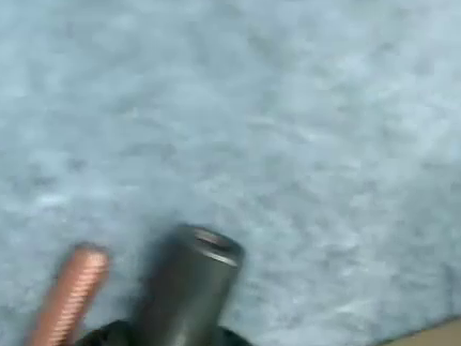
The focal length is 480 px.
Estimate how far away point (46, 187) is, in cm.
10.7
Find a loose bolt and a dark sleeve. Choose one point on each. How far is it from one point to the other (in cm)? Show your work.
Loose bolt: at (59, 309), depth ~ 11.0 cm
Dark sleeve: at (184, 292), depth ~ 10.1 cm
Gap across the image ~ 2.9 cm
Depth gap = 11.0 - 10.1 = 0.9 cm
Straight-line distance = sqrt(gap across the image**2 + depth gap**2) = sqrt(2.9**2 + 0.9**2) = 3.0 cm
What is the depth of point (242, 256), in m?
0.107
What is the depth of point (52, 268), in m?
0.113
